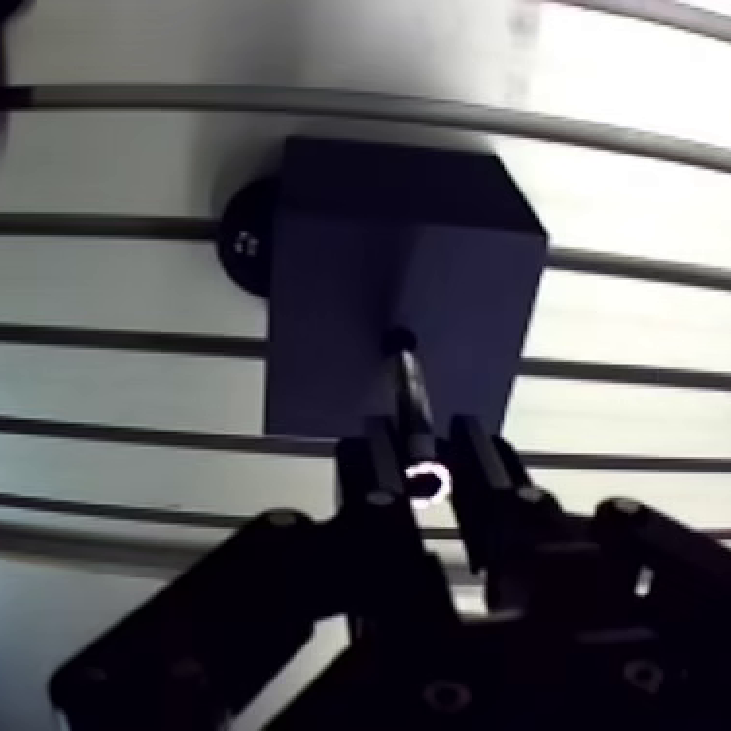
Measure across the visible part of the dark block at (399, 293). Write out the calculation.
True span: about 7.3 cm
Edge pixels: (270, 284), (532, 304)
Apparent span = sqrt((532 - 270)^2 + (304 - 284)^2) = 263 px
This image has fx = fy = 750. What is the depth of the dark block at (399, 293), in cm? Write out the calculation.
Depth = focal length * true span / apparent span = 750 * 7.3 / 263 = 20.8 cm
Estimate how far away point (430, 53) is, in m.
0.23
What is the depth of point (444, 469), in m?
0.17
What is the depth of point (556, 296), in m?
0.28
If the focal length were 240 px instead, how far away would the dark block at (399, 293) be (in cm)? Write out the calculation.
Depth = focal length * true span / apparent span = 240 * 7.3 / 263 = 6.7 cm
